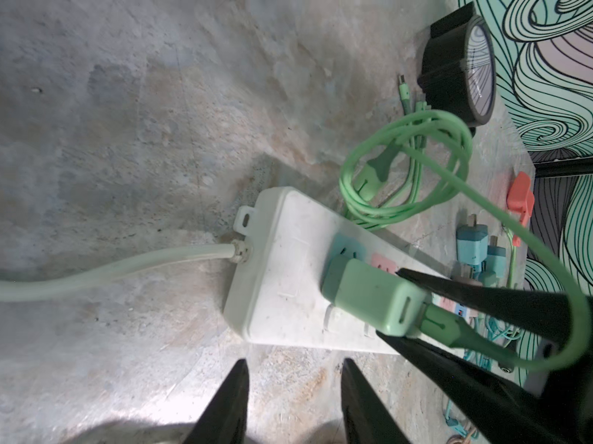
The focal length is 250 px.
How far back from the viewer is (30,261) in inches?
3.71

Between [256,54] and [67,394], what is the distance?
0.183 metres

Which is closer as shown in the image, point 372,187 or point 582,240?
point 372,187

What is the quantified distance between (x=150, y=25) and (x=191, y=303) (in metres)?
0.128

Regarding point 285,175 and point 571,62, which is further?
point 571,62

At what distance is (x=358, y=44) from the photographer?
0.210 m

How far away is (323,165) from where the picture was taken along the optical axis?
18.8 cm

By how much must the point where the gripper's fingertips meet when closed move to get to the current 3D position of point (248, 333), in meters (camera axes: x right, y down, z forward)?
(-0.022, -0.003, 0.027)

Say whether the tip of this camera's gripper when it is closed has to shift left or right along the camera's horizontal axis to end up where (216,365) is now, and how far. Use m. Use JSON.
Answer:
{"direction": "left", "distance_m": 0.044}

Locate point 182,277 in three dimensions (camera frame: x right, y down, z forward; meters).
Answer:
(-0.059, 0.027, 0.128)

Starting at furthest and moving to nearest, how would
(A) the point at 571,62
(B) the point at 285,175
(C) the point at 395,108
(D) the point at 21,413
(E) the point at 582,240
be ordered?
(E) the point at 582,240 → (A) the point at 571,62 → (C) the point at 395,108 → (B) the point at 285,175 → (D) the point at 21,413

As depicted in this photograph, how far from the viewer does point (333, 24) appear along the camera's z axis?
0.630 ft

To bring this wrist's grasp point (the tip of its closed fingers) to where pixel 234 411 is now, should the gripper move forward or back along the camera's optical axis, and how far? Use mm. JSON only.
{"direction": "back", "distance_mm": 23}

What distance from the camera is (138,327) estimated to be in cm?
11.6

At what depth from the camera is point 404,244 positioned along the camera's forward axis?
26.2 centimetres

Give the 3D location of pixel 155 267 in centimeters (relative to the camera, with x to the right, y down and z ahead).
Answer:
(-6.8, 2.1, 12.0)

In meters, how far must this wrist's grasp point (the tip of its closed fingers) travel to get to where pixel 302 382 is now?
0.103

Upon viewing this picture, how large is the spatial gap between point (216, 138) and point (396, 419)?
308 mm

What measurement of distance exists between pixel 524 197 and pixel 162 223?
0.600 m

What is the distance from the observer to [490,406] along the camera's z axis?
96 millimetres

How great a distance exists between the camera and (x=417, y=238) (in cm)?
28.0

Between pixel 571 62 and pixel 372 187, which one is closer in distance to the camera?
pixel 372 187

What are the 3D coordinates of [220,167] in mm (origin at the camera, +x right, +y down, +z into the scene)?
(-42, -28, 140)

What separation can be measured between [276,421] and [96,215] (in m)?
0.160

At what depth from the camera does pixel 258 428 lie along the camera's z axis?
0.157m

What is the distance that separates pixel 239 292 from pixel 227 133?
8.3 cm

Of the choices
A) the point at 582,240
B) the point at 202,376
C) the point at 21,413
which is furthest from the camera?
the point at 582,240
